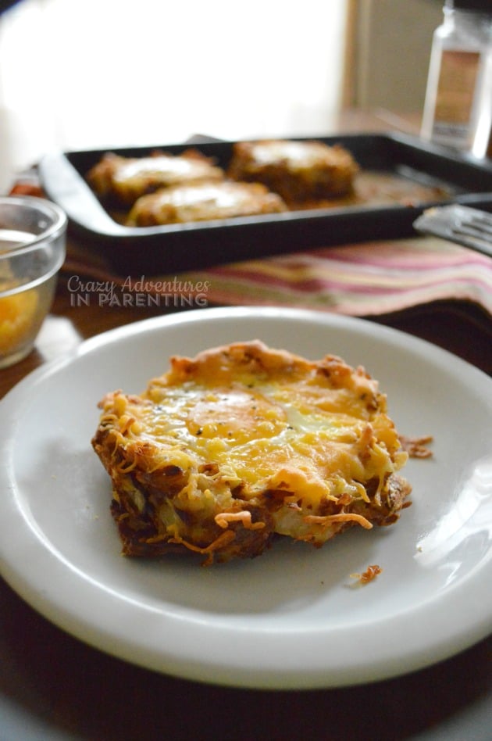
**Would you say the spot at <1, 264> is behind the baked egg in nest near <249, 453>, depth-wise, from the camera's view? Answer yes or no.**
Yes.

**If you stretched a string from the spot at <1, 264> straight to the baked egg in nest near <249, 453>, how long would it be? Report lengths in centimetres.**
17.9 centimetres.

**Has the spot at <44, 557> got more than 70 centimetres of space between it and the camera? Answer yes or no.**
No.

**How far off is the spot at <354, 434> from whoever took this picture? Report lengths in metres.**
0.419 metres.

